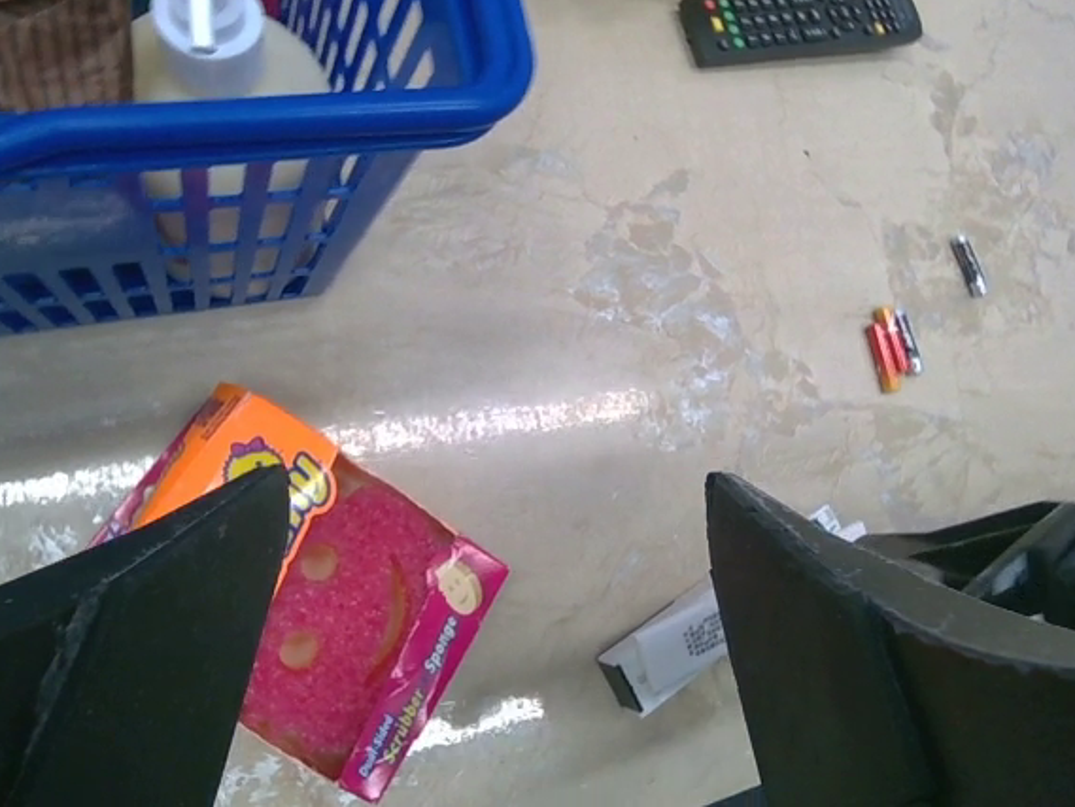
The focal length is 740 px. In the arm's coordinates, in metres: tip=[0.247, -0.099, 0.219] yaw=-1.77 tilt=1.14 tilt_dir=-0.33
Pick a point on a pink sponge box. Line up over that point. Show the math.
Pink sponge box: pixel (382, 600)
Where the gripper would land: (390, 528)
Gap right in the picture ≈ -0.001 m
Gap up in the picture ≈ -0.029 m
Picture right, in the arm's axes = (cos(yaw), sin(yaw)) = (cos(-1.77), sin(-1.77)) = (-0.198, -0.980)
Picture up, in the arm's axes = (-sin(yaw), cos(yaw)) = (0.980, -0.198)
Move = gap right · picture right + gap up · picture up = -0.001 · (-0.198, -0.980) + (-0.029) · (0.980, -0.198) = (-0.028, 0.007) m
New position = tip + move = (0.247, -0.099) + (-0.028, 0.007) = (0.219, -0.092) m
Distance to move = √((-0.028)² + 0.007²) = 0.029 m
Lined up before the move (within 0.02 m)? 0.029 ≥ 0.02, so no
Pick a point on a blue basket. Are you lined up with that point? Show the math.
Blue basket: pixel (42, 231)
Where the gripper would land: (390, 528)
Gap right in the picture ≈ -0.114 m
Gap up in the picture ≈ 0.073 m
Picture right, in the arm's axes = (cos(yaw), sin(yaw)) = (cos(-1.77), sin(-1.77)) = (-0.198, -0.980)
Picture up, in the arm's axes = (-sin(yaw), cos(yaw)) = (0.980, -0.198)
Move = gap right · picture right + gap up · picture up = -0.114 · (-0.198, -0.980) + 0.073 · (0.980, -0.198) = (0.094, 0.097) m
New position = tip + move = (0.247, -0.099) + (0.094, 0.097) = (0.341, -0.002) m
Distance to move = √(0.094² + 0.097²) = 0.135 m
Lined up (within 0.02 m)? 0.135 ≥ 0.02, so no
